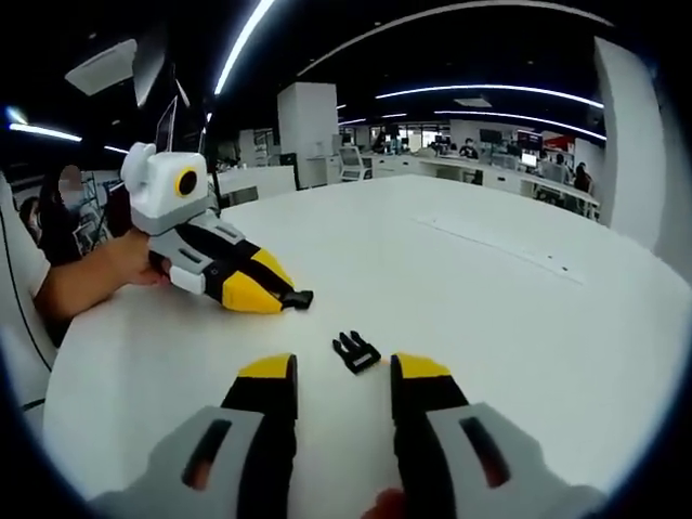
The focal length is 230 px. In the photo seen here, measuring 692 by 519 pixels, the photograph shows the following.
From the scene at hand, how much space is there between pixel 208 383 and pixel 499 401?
0.602 feet

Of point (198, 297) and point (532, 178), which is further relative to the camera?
point (532, 178)

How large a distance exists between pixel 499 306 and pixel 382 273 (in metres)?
0.121

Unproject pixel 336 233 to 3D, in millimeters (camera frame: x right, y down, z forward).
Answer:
(-14, -39, 336)

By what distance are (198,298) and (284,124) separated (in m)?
5.438

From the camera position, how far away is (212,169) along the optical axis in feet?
4.377

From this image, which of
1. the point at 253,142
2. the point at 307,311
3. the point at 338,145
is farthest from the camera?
the point at 253,142

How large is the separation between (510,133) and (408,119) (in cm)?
271.5

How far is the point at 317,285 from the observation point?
21.7 cm

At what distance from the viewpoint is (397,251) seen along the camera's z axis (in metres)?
0.271

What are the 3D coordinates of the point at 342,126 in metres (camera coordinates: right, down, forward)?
(-0.087, -3.586, 5.396)

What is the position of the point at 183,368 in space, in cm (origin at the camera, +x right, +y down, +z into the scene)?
(-12.0, 8.1, 12.2)

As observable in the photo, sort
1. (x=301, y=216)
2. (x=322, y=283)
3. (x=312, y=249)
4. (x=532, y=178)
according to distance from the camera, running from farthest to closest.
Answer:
(x=532, y=178) → (x=301, y=216) → (x=312, y=249) → (x=322, y=283)

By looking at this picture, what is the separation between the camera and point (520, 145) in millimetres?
3149

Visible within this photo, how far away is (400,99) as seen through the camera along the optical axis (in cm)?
465.4

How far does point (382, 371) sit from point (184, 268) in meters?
0.167

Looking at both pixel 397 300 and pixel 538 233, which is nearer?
pixel 397 300

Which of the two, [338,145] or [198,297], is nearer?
[198,297]

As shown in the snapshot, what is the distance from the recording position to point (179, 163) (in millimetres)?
141

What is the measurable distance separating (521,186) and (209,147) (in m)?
2.597

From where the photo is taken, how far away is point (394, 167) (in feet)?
8.800

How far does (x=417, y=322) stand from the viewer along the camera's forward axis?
164 millimetres

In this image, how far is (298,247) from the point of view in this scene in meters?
0.301
